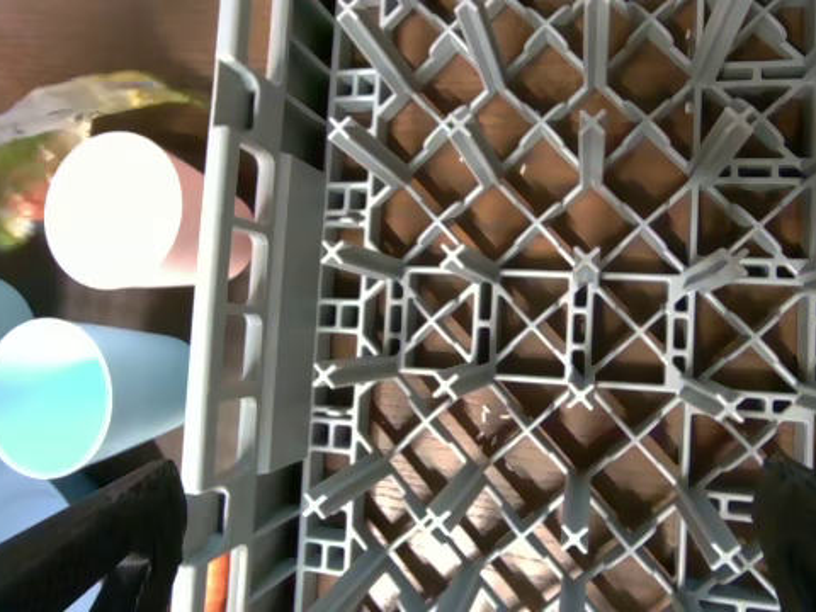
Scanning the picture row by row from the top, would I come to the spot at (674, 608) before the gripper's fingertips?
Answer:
No.
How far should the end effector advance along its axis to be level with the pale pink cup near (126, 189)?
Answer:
The pale pink cup near (126, 189): 0.190 metres.
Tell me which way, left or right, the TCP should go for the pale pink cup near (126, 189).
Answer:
From what I can see, left.
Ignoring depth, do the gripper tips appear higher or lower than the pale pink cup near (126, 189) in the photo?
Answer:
The gripper tips are lower in the photo.
